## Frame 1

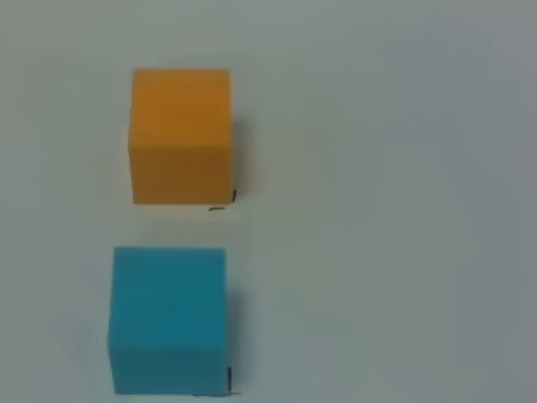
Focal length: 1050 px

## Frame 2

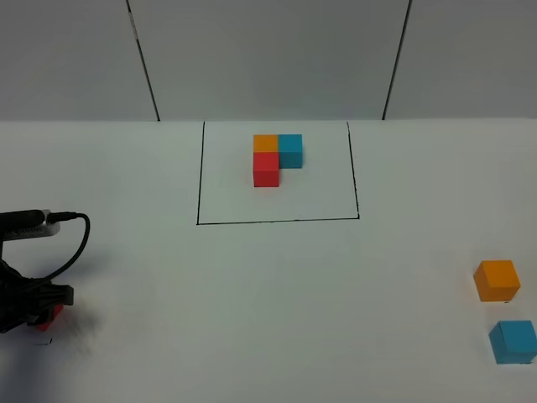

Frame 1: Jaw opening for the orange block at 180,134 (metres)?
about 0.041 metres
